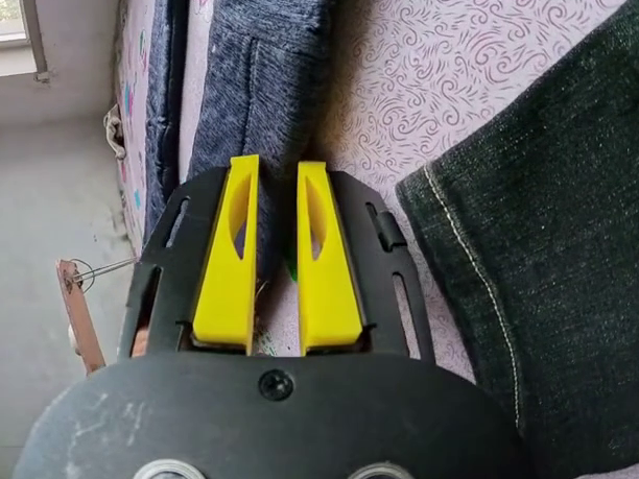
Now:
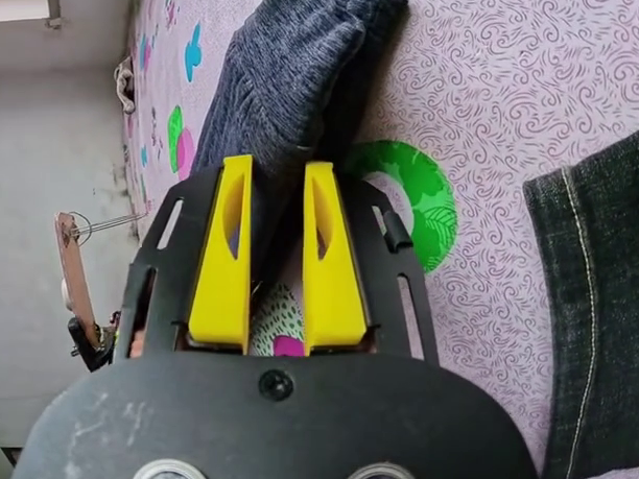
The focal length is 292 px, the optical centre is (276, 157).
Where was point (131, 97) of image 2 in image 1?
[121, 143]
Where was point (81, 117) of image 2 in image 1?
[76, 166]
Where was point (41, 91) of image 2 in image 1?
[35, 143]
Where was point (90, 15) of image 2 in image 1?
[75, 66]
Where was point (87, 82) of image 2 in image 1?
[78, 132]
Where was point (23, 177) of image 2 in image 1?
[24, 229]
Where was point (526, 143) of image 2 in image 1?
[405, 142]
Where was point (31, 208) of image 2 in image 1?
[34, 258]
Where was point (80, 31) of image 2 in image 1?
[68, 83]
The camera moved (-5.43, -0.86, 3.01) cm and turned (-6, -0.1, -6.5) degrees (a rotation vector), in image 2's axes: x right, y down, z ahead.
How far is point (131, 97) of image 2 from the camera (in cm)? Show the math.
Same point in image 1: (121, 143)
Lens distortion: too large to triangulate
Depth: about 148.9 cm
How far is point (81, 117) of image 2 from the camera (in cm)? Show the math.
Same point in image 1: (76, 166)
Lens distortion: too large to triangulate
Depth: about 188.5 cm
